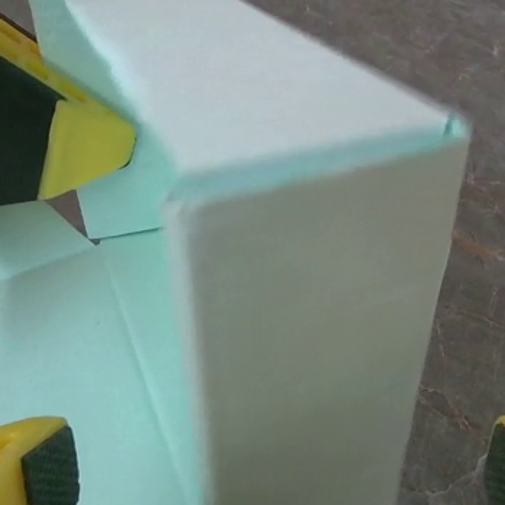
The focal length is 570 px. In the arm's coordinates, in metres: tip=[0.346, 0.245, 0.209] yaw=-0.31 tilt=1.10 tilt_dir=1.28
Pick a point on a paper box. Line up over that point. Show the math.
Paper box: at (226, 352)
Where the gripper would land: (281, 443)
Gap right in the image ≈ -0.007 m
Gap up in the image ≈ 0.004 m
Image right, in the arm's axes = (cos(yaw), sin(yaw)) = (cos(-0.31), sin(-0.31)) = (0.952, -0.305)
Image up, in the arm's axes = (-sin(yaw), cos(yaw)) = (0.305, 0.952)
Move = gap right × image right + gap up × image up = -0.007 × (0.952, -0.305) + 0.004 × (0.305, 0.952) = (-0.005, 0.006) m
New position = tip + move = (0.346, 0.245) + (-0.005, 0.006) = (0.341, 0.251) m
Length of the move = √((-0.005)² + 0.006²) = 0.008 m
Already lined up (within 0.02 m)? 0.008 < 0.02, so yes
